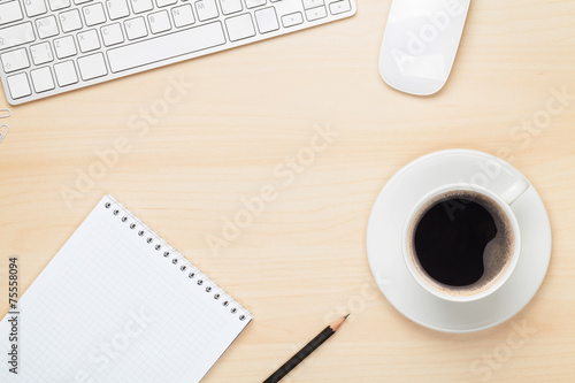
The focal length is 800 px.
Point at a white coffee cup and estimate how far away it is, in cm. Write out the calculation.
Position in the image: (496, 198)
Edge pixels: (421, 285), (522, 177)
Apparent size = √((522 − 421)² + (285 − 177)²) = 148 px
Real size ≈ 10.9 cm
Distance = focal length × real size / apparent size = 800 × 10.9 / 148 = 58.9 cm
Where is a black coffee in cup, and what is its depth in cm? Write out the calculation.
Position in the image: (461, 243)
Edge pixels: (409, 244), (513, 240)
Apparent size = √((513 − 409)² + (244 − 240)²) = 104 px
Real size ≈ 8.0 cm
Distance = focal length × real size / apparent size = 800 × 8.0 / 104 = 61.5 cm
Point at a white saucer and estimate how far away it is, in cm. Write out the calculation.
Position in the image: (397, 267)
Edge pixels: (381, 193), (528, 301)
Apparent size = √((528 − 381)² + (301 − 193)²) = 182 px
Real size ≈ 14.2 cm
Distance = focal length × real size / apparent size = 800 × 14.2 / 182 = 62.4 cm
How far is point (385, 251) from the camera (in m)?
0.63
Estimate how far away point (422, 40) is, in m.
0.62
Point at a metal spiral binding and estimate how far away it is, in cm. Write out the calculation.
Position in the image: (175, 261)
Edge pixels: (105, 204), (244, 319)
Apparent size = √((244 − 105)² + (319 − 204)²) = 180 px
Real size ≈ 14.6 cm
Distance = focal length × real size / apparent size = 800 × 14.6 / 180 = 64.9 cm
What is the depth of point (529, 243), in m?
0.62
